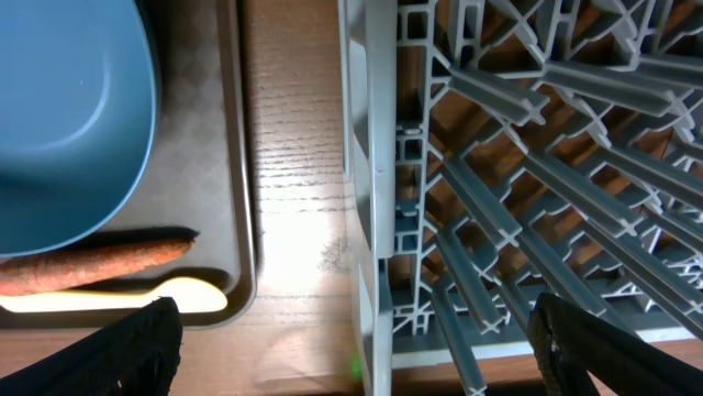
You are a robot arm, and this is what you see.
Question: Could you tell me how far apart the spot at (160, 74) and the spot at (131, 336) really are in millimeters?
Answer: Looks like 165 millimeters.

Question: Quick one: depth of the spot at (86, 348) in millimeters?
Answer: It's roughly 66 millimeters from the lens.

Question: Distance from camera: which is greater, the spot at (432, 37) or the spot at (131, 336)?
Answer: The spot at (432, 37).

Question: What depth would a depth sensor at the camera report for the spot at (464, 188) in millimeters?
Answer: The spot at (464, 188) sits about 186 millimeters away.

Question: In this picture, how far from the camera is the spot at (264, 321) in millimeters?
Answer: Looks like 293 millimeters.

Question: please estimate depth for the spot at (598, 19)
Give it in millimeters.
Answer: Approximately 184 millimeters.

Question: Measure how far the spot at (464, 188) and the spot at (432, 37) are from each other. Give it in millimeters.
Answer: Just about 79 millimeters.

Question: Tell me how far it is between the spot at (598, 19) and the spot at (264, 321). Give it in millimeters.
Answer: Best guess: 300 millimeters.

